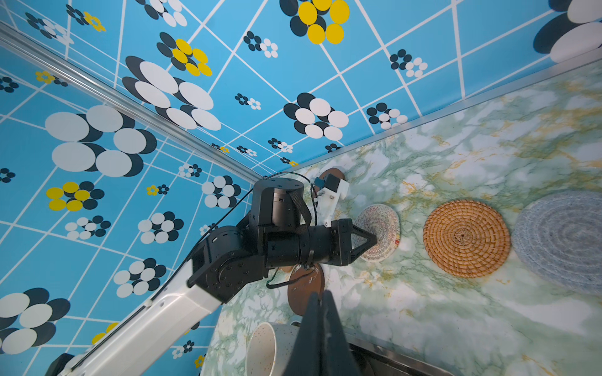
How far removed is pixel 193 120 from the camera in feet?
2.282

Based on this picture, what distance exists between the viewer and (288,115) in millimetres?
586

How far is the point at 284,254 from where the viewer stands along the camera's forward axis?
0.307 metres

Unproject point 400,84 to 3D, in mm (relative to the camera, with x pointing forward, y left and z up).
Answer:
(434, -171, 189)

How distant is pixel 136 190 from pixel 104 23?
1.355ft

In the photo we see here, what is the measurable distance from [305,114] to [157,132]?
54.3cm

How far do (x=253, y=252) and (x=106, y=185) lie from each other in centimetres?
62.4

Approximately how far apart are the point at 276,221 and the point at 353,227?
0.140 metres

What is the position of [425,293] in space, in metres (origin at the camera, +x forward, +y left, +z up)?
(0.313, -0.159, -0.155)

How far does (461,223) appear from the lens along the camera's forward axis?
12.28 inches

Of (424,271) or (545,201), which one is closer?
(545,201)

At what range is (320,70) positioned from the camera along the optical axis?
17.68 inches

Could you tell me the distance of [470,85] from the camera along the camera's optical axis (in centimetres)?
40.1

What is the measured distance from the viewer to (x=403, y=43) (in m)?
0.368

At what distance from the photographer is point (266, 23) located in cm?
39.1

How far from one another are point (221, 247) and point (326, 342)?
0.803ft

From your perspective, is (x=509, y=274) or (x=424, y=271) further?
(x=424, y=271)

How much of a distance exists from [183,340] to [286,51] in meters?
0.859

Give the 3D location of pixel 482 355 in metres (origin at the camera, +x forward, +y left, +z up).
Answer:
(0.246, -0.192, -0.191)

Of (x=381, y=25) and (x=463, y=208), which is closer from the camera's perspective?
(x=463, y=208)

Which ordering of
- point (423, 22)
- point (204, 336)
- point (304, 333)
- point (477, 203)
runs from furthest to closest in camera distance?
point (204, 336) > point (423, 22) > point (477, 203) > point (304, 333)

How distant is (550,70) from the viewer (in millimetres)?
333

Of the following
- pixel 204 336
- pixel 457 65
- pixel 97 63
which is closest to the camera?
pixel 457 65
